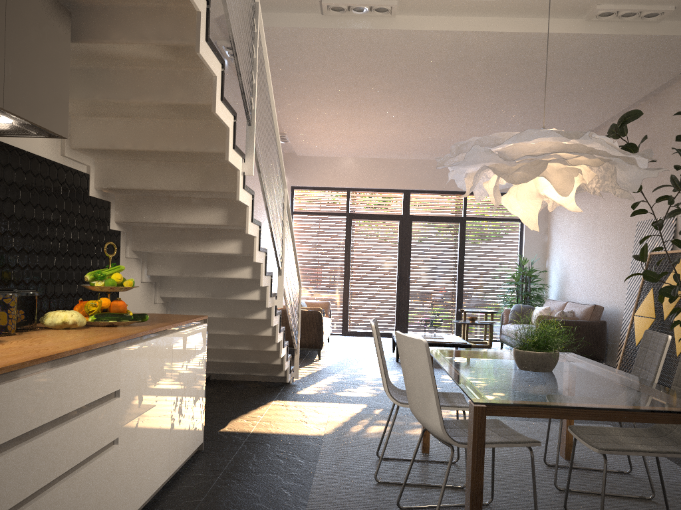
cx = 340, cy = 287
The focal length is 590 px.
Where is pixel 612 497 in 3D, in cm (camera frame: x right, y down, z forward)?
(150, 117, 326)

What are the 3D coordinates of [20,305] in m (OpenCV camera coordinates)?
(-1.37, 0.08, 2.52)

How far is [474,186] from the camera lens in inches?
121

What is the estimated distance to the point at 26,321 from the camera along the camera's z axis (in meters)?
2.54

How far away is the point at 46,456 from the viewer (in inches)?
75.3

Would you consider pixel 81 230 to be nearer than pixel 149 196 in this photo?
Yes

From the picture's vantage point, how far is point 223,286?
462 centimetres

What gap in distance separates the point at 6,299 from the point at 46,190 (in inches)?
32.1

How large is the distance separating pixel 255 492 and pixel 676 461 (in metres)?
2.88

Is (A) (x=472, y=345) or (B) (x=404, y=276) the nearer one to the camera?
(A) (x=472, y=345)

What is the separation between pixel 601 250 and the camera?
8.73m

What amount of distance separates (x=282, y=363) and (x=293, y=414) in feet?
3.07

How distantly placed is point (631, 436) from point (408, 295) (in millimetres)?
8707

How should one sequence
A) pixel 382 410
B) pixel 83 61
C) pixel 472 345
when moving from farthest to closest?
pixel 472 345
pixel 382 410
pixel 83 61

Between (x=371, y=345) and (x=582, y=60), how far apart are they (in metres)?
5.67

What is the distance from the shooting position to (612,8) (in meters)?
4.96

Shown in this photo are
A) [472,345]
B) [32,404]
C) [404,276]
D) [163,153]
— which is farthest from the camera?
[404,276]

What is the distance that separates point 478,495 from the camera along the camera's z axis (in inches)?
88.8

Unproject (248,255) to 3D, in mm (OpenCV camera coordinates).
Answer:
(-674, -230, 4309)

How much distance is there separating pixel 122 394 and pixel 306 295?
919 centimetres

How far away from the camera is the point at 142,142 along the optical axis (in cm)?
314

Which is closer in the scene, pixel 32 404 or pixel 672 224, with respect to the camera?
pixel 32 404

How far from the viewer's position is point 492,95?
708 centimetres
